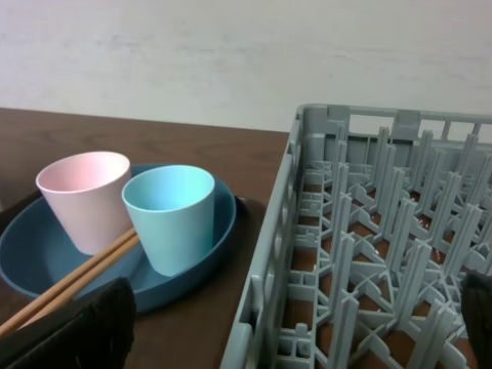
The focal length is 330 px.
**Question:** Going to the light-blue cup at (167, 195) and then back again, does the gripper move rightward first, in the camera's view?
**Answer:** no

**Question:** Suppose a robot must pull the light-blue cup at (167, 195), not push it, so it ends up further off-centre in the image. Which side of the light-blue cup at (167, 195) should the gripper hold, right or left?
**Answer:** left

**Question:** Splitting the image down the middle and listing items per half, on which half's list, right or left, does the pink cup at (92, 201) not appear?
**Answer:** right

